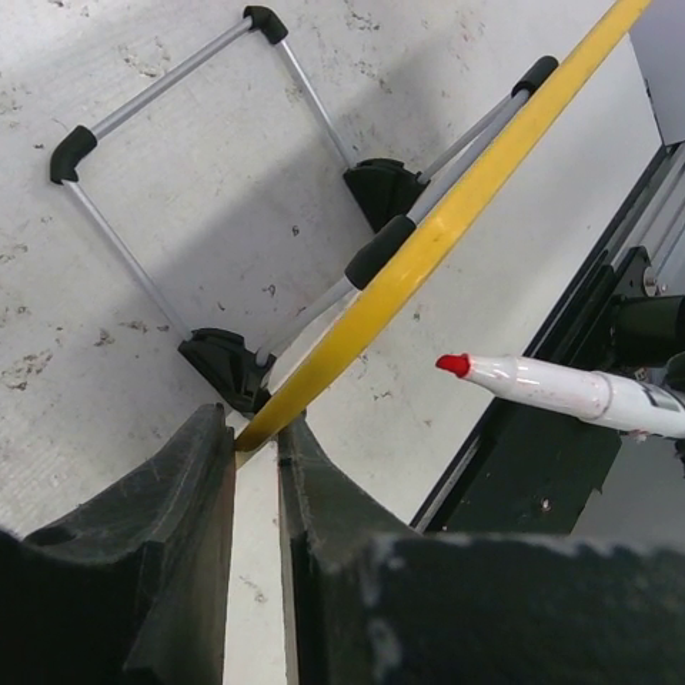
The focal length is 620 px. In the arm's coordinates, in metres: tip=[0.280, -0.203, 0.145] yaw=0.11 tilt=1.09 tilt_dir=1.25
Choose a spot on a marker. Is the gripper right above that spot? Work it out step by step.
Marker: pixel (607, 400)
Where the gripper would land: (60, 401)
Error right in the image: about 0.029 m
Error up in the image: about 0.007 m
Image right, in the arm's axes = (cos(yaw), sin(yaw)) = (cos(0.11), sin(0.11)) = (0.994, 0.110)
Image up, in the arm's axes = (-sin(yaw), cos(yaw)) = (-0.110, 0.994)
Move = error right * image right + error up * image up = 0.029 * (0.994, 0.110) + 0.007 * (-0.110, 0.994) = (0.028, 0.010) m
Target = tip + move = (0.280, -0.203) + (0.028, 0.010) = (0.308, -0.193) m
Length of the move = sqrt(0.028^2 + 0.010^2) = 0.030 m
Lined up (within 0.02 m)? 0.030 >= 0.02, so no
